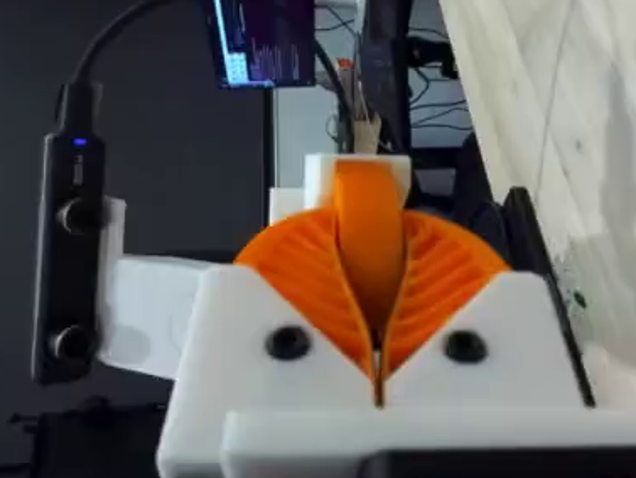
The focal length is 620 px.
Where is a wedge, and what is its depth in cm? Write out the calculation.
Position in the image: (368, 203)
Edges: (341, 257), (405, 250)
Apparent span = √((405 − 341)² + (257 − 250)²) = 64 px
True span ≈ 1.8 cm
Distance from the camera = focal length × true span ÷ apparent span = 620 × 1.8 ÷ 64 = 17.4 cm
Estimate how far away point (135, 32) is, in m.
3.383
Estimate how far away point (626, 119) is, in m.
0.342
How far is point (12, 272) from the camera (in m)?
2.480
